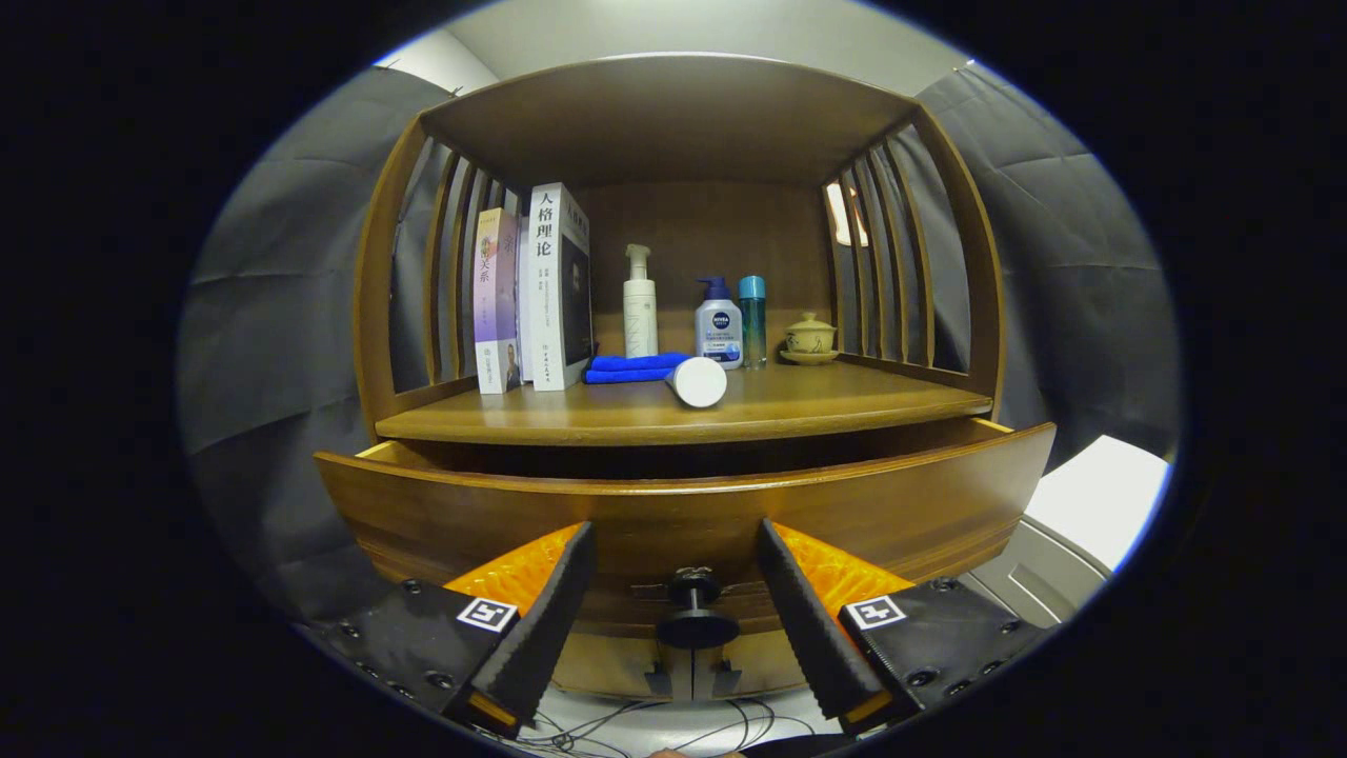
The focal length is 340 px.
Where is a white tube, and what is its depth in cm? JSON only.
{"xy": [698, 381], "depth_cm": 23.8}
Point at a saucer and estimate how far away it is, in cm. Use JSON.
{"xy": [810, 360], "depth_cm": 45.6}
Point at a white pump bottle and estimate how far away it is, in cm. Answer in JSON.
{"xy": [640, 303], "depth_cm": 42.2}
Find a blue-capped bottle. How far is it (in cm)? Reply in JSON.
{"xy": [720, 323], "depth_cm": 42.7}
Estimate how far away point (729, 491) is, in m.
0.14
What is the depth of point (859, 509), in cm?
14.1
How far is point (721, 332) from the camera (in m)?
0.43
